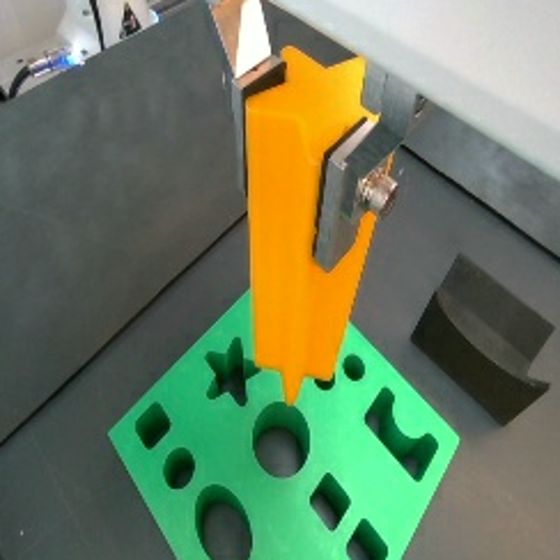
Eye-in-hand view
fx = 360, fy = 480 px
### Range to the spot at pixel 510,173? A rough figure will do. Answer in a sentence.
The spot at pixel 510,173 sits about 53 centimeters away.

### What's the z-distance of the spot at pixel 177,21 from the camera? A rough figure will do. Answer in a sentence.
I'd say 43 centimeters.

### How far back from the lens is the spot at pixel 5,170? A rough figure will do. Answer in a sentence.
It's 34 centimeters away.

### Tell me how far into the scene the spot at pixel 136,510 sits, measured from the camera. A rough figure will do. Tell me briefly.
33 centimeters from the camera.

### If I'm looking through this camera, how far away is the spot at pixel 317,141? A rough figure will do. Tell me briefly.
Depth: 12 centimeters.

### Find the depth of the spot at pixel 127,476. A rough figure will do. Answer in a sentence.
I'd estimate 35 centimeters.

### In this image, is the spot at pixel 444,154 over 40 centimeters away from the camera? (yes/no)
Yes

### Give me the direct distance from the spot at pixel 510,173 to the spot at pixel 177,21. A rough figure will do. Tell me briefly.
About 49 centimeters.

